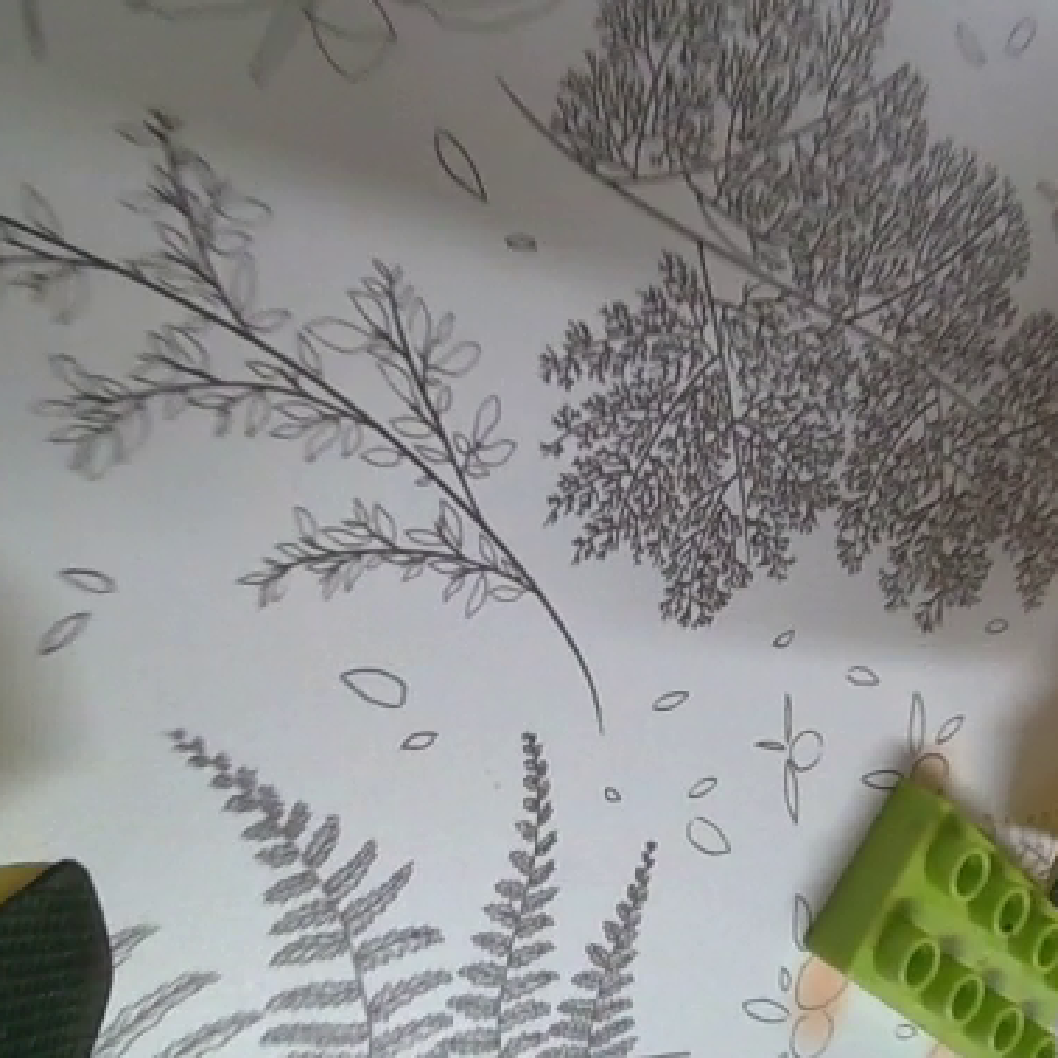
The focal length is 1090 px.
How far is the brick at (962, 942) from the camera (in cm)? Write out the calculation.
Actual size ≈ 3.1 cm
Endpoints: (908, 1021), (1017, 865)
Size in the image = √((1017 − 908)² + (1021 − 865)²) = 190 px
Depth = focal length × actual size ÷ size in the image = 1090 × 3.1 ÷ 190 = 17.8 cm
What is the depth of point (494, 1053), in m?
0.14
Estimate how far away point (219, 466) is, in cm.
11.2
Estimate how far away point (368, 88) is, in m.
0.11
